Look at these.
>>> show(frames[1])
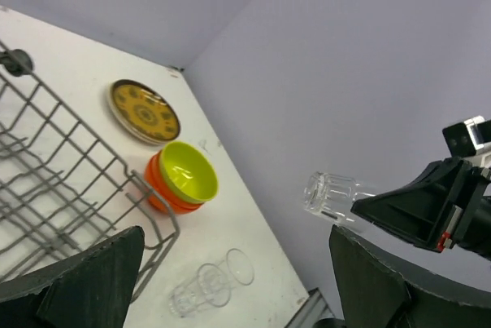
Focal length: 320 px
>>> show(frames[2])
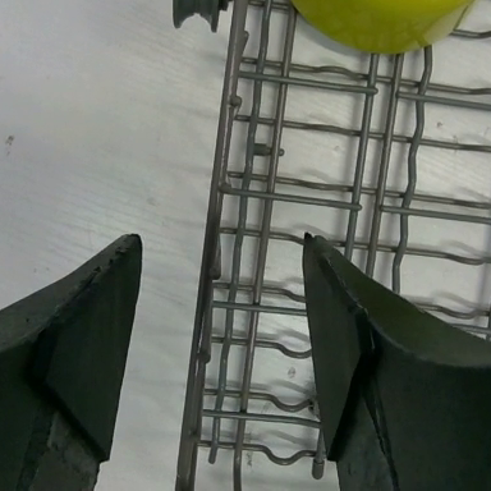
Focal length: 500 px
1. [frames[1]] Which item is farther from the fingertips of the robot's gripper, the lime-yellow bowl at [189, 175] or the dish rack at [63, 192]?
The lime-yellow bowl
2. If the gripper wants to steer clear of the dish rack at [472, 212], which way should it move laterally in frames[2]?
Left
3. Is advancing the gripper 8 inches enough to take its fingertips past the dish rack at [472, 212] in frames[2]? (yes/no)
Yes
